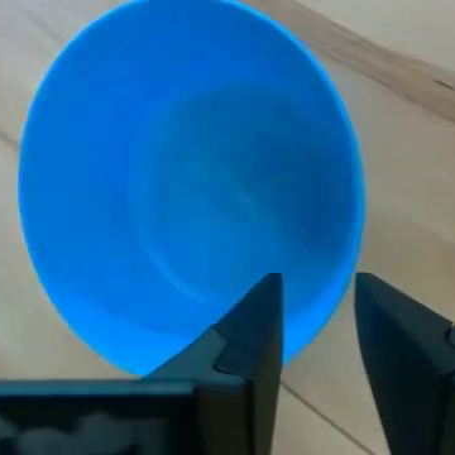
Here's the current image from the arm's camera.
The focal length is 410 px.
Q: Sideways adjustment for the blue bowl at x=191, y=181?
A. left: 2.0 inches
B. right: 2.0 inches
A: A. left: 2.0 inches
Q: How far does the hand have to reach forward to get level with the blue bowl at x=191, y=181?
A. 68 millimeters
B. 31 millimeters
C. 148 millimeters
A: A. 68 millimeters
